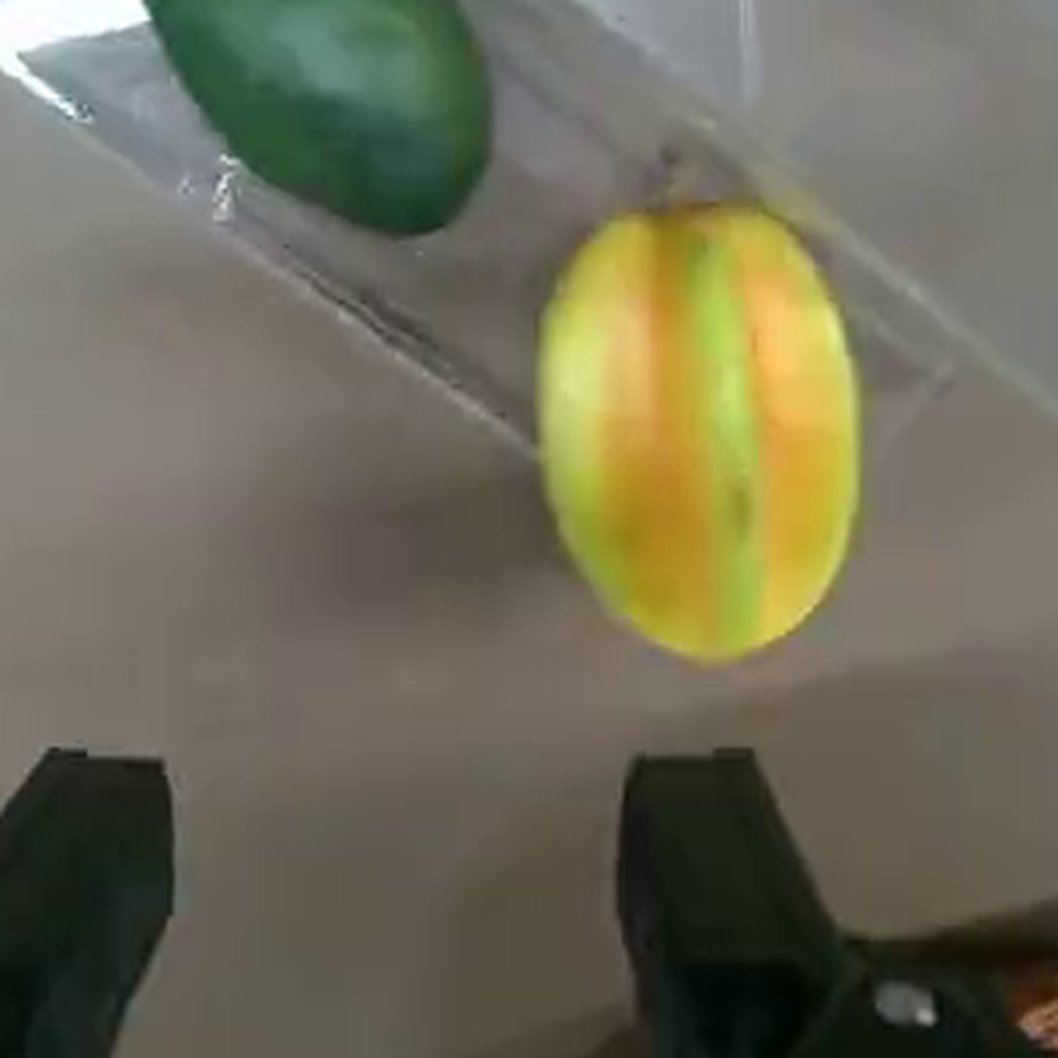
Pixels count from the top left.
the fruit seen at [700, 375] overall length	103 mm
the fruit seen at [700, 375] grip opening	69 mm
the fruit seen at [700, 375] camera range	282 mm
